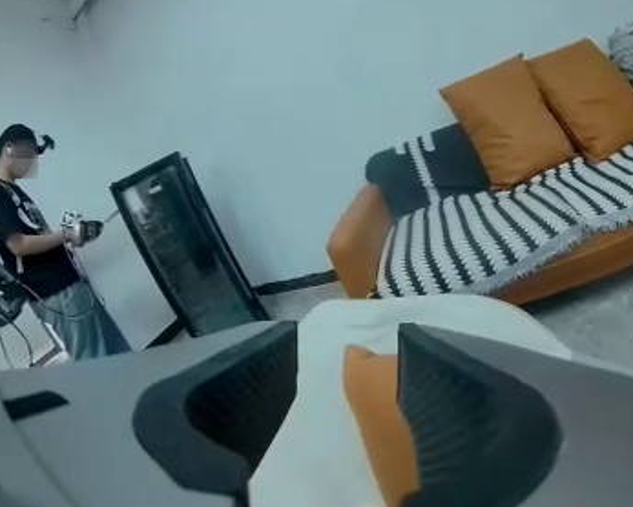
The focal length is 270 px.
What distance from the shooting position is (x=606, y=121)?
0.585m

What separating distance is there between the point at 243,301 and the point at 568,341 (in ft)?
4.361

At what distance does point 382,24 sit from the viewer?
95.5 cm

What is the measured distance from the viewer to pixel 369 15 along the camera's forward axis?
95.1 cm

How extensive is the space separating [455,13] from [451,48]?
0.544 feet

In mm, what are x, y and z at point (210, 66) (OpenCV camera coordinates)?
(-655, -1045, 1334)

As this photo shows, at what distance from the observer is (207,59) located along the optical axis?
131.9 cm

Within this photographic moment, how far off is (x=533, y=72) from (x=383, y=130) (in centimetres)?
72.4

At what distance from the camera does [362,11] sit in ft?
3.126

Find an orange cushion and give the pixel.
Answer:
[382, 427]

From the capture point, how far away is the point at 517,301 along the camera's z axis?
702 mm

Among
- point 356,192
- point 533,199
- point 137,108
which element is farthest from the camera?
point 137,108

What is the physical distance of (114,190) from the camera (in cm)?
114.1

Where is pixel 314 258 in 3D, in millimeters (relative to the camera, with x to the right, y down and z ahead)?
(-12, 29, 1735)

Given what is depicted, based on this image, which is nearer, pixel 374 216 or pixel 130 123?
pixel 374 216

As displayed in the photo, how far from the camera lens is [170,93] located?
150.6cm

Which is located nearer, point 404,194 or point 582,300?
point 582,300

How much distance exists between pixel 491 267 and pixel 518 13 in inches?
44.34
